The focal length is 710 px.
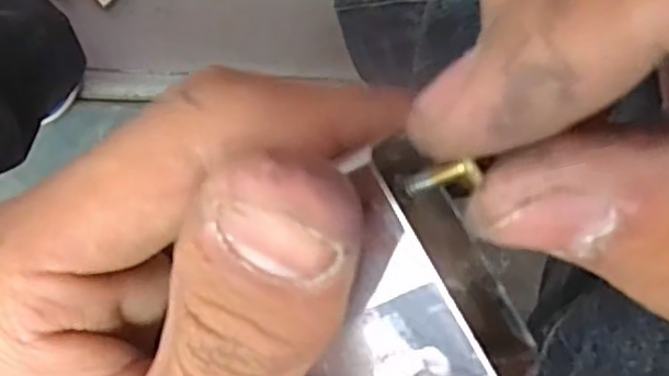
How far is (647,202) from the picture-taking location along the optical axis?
7.9cm

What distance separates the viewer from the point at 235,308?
83 mm

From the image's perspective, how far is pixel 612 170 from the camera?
0.258 feet

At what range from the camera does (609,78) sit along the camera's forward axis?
6.9 centimetres

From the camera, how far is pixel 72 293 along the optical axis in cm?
9.6

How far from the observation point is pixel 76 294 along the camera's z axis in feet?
0.317

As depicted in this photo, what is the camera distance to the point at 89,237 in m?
0.096
